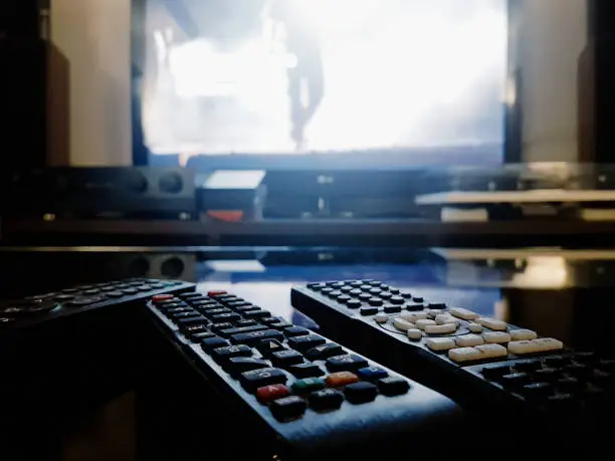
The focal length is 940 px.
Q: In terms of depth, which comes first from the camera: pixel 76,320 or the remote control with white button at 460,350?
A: remote control with white button at 460,350
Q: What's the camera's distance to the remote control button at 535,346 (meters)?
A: 0.306
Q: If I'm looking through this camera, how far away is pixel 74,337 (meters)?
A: 0.342
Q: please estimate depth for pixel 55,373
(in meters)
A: 0.311
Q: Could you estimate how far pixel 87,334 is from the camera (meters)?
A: 0.352
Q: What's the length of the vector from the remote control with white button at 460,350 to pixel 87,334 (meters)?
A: 0.143
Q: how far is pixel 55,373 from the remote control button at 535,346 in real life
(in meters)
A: 0.158
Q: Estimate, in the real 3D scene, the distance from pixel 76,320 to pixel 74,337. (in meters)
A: 0.007
